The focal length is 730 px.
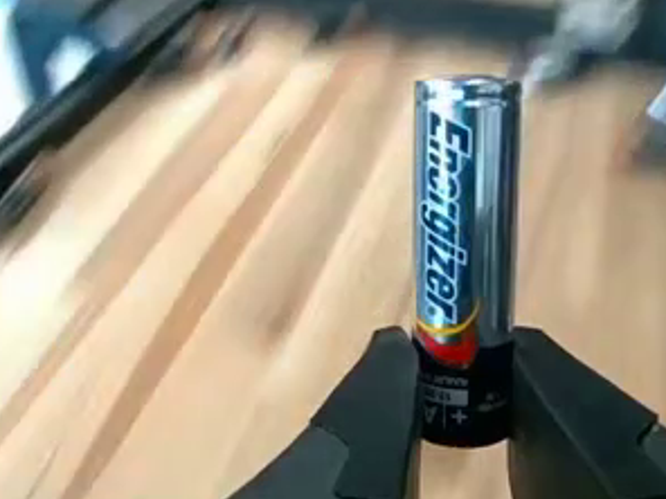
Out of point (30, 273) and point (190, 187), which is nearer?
point (30, 273)

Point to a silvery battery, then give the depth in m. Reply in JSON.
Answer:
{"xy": [464, 234], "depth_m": 0.091}

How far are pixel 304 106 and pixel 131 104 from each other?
0.113m

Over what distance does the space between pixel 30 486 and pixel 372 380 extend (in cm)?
24.1

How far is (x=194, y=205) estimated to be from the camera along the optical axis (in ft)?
1.355

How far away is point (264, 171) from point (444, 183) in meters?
0.351

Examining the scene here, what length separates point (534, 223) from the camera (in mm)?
397

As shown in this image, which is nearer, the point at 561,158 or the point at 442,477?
the point at 442,477

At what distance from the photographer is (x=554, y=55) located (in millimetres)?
531

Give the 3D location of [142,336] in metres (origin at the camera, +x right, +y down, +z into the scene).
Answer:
(-0.085, 0.039, 0.341)

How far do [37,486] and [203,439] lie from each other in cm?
6.2

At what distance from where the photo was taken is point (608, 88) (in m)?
0.509

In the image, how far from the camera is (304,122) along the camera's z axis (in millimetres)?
477

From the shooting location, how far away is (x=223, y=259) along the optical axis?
1.241 feet

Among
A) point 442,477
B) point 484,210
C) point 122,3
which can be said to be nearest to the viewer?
point 484,210

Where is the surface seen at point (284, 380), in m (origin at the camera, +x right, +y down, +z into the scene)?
(-0.020, 0.056, 0.318)

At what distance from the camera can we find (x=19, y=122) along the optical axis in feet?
1.463

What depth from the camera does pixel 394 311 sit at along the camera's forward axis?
34.8 centimetres
